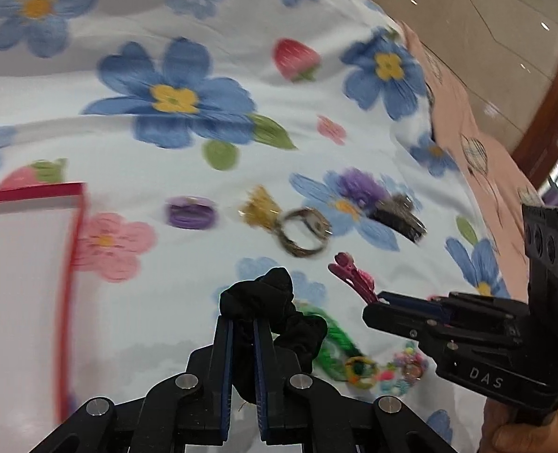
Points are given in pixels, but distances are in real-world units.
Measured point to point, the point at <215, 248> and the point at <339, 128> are 0.44 meters apart.
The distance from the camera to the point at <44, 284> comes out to 0.18 meters.
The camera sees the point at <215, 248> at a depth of 0.26 meters.
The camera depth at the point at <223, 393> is 0.07 meters.
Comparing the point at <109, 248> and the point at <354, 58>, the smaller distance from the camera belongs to the point at <109, 248>.
